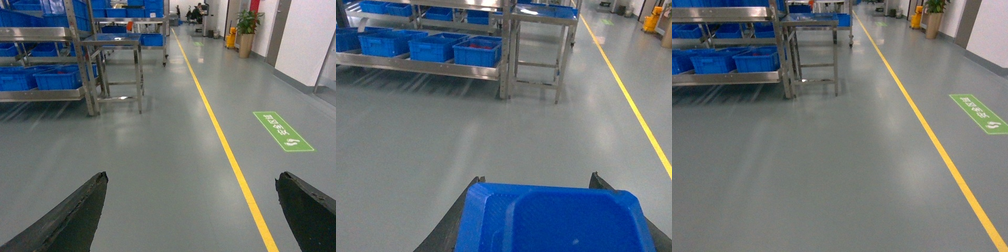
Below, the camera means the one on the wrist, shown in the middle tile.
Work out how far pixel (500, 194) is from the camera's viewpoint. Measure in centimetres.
6.5

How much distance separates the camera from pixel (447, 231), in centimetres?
6.6

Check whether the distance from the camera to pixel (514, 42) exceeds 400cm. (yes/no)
no

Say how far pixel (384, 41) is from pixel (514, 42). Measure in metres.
1.134

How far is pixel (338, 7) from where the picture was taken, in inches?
106.4

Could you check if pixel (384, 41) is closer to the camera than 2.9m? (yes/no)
yes

